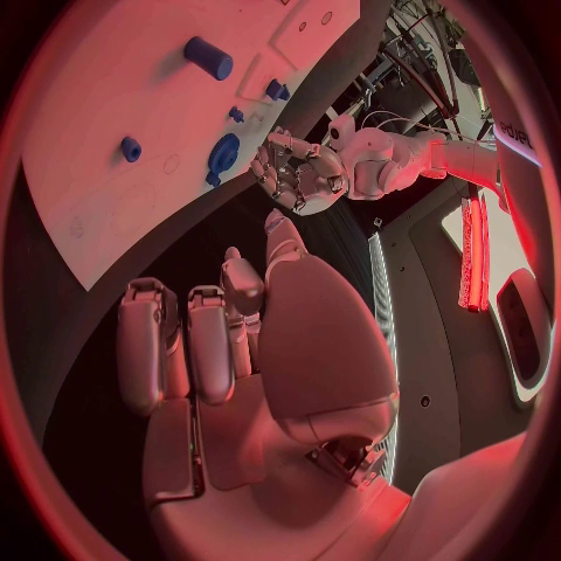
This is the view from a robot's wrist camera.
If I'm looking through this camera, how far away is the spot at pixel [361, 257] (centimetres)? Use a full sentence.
The camera is separated from the spot at pixel [361, 257] by 216.9 centimetres.

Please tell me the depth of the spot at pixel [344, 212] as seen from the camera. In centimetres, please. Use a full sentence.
From the viewpoint of this photo, the spot at pixel [344, 212] is 219.5 centimetres away.

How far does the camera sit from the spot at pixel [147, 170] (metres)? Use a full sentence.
The depth of the spot at pixel [147, 170] is 0.120 metres.

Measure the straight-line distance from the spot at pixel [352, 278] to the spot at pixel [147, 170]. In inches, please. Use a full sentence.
The real-world distance between the spot at pixel [352, 278] and the spot at pixel [147, 170] is approximately 71.3 inches.

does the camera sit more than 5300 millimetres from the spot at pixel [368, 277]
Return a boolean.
False

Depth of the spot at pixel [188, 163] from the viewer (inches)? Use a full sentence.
The range from the camera to the spot at pixel [188, 163] is 6.9 inches.

